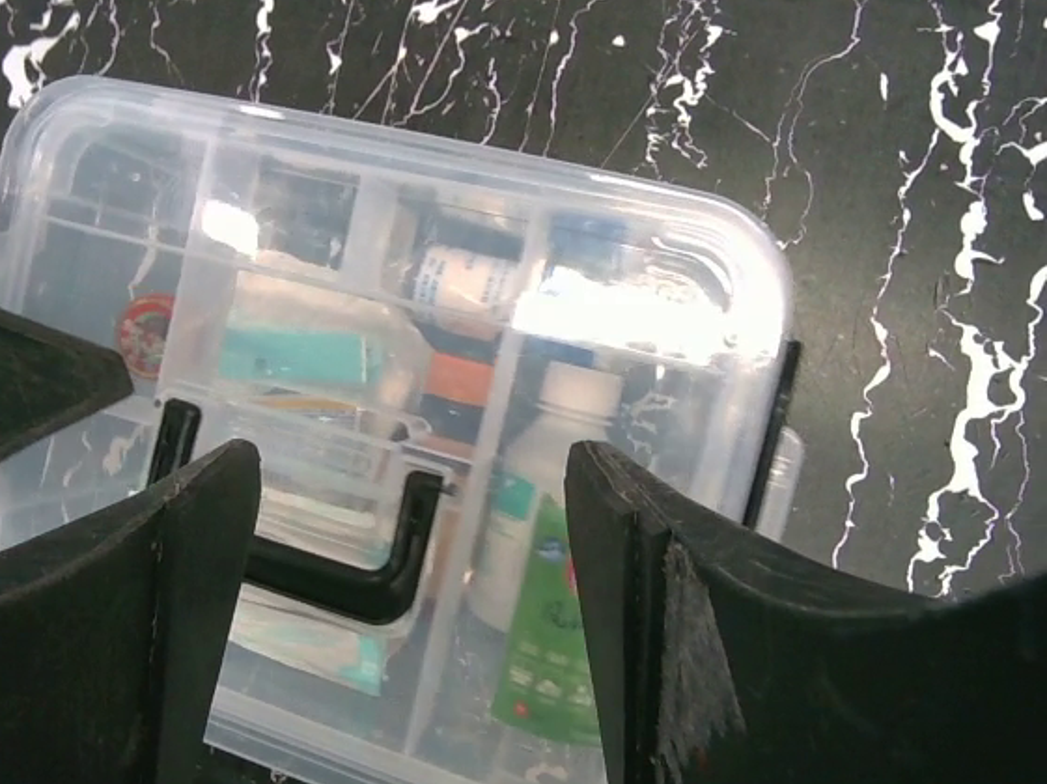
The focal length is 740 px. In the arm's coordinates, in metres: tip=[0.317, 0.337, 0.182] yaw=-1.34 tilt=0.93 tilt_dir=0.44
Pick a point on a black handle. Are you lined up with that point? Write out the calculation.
Black handle: at (364, 596)
Going straight down, the gripper lands at: (525, 420)
Gap right in the picture ≈ -0.020 m
Gap up in the picture ≈ -0.037 m
Picture right, in the arm's axes = (cos(yaw), sin(yaw)) = (cos(-1.34), sin(-1.34)) = (0.229, -0.973)
Picture up, in the arm's axes = (-sin(yaw), cos(yaw)) = (0.973, 0.229)
Move = gap right · picture right + gap up · picture up = -0.020 · (0.229, -0.973) + (-0.037) · (0.973, 0.229) = (-0.041, 0.011) m
New position = tip + move = (0.317, 0.337) + (-0.041, 0.011) = (0.276, 0.348) m
Length of the move = √((-0.041)² + 0.011²) = 0.042 m
Lined up (within 0.02 m)? 0.042 ≥ 0.02, so no
